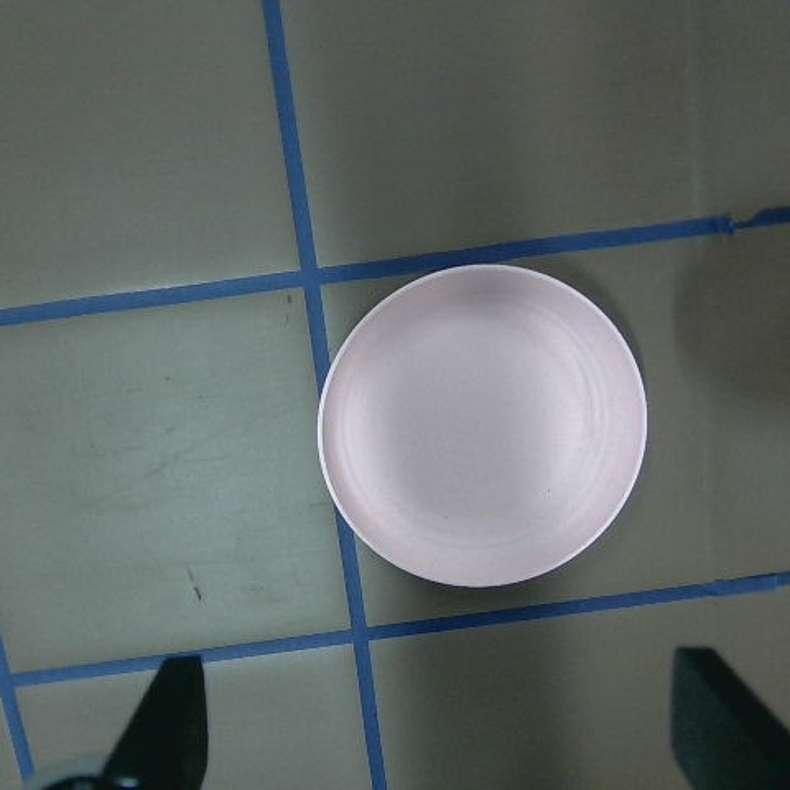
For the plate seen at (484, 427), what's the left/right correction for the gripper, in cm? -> 5.8 cm to the right
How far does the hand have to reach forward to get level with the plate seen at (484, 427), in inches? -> About 12.8 in
